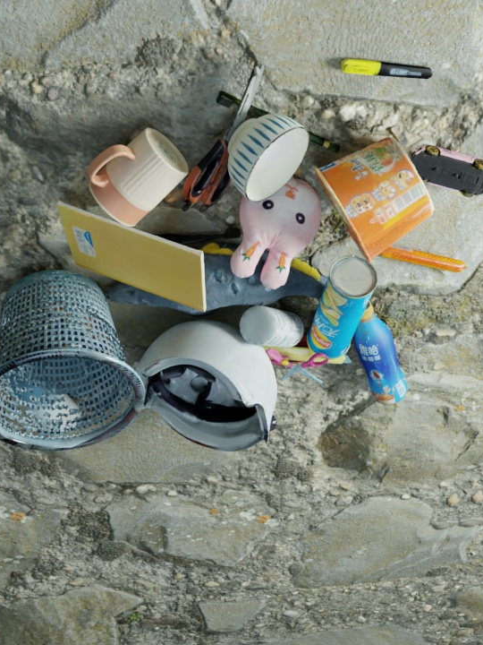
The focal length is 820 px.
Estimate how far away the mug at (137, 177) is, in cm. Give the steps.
Edge pixels: (100, 207), (168, 138)
Physical span parallel to the image plane ≈ 12.6 cm
Apparent span = sqrt((168 - 100)^2 + (207 - 138)^2) = 97 px
Depth = focal length * physical span / apparent span = 820 * 12.6 / 97 = 106.5 cm
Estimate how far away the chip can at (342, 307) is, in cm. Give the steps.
Edge pixels: (361, 258), (326, 355)
Physical span parallel to the image plane ≈ 15.5 cm
Apparent span = sqrt((361 - 326)^2 + (355 - 258)^2) = 103 px
Depth = focal length * physical span / apparent span = 820 * 15.5 / 103 = 123.4 cm
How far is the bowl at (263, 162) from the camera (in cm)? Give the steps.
Edge pixels: (268, 114), (268, 197)
Physical span parallel to the image plane ≈ 10.8 cm
Apparent span = 197 - 114 = 83 px
Depth = focal length * physical span / apparent span = 820 * 10.8 / 83 = 106.7 cm
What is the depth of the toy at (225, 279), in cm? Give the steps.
Edge pixels: (108, 298), (316, 269)
Physical span parallel to the image plane ≈ 31.0 cm
Apparent span = sqrt((316 - 108)^2 + (298 - 269)^2) = 210 px
Depth = focal length * physical span / apparent span = 820 * 31.0 / 210 = 121.0 cm
